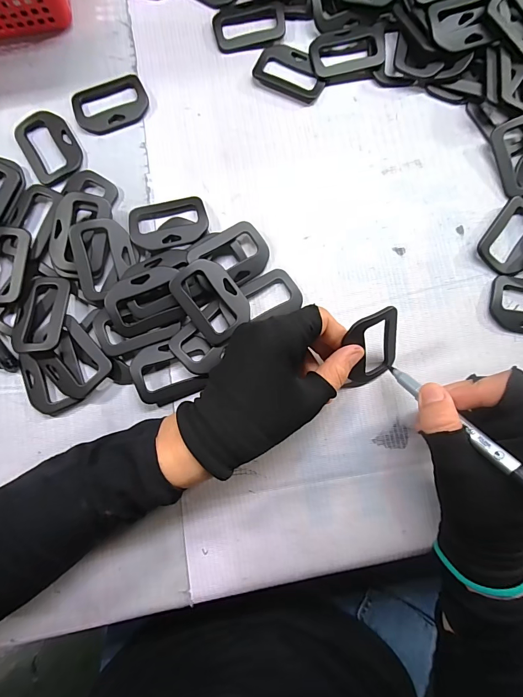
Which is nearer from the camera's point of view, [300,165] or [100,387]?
[100,387]

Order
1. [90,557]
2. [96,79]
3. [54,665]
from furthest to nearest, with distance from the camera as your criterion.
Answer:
[54,665] → [96,79] → [90,557]

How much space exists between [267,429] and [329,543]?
114 millimetres

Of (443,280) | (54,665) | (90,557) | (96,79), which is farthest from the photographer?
(54,665)

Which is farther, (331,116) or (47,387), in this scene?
(331,116)

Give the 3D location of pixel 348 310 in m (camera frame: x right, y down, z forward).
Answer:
(0.068, -0.030, 0.281)

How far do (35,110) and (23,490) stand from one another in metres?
0.301

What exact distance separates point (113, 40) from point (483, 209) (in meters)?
0.348

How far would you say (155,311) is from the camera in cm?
26.6

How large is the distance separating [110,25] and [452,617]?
54.4cm

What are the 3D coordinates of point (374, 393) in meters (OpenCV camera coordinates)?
(0.086, 0.034, 0.271)

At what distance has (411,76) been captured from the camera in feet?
0.992

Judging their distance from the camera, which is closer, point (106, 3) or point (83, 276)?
point (83, 276)

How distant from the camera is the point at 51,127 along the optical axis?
11.74 inches

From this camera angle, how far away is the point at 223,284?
0.266 metres

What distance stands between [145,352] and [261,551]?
0.166 meters

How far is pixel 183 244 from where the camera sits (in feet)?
0.915

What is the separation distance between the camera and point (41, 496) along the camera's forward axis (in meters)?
0.212

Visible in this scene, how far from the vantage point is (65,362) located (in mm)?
268

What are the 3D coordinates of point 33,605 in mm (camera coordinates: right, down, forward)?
(-157, 177, 248)

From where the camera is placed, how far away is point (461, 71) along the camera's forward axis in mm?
296

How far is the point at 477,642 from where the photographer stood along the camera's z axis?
23.2 centimetres

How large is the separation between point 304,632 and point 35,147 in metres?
0.479
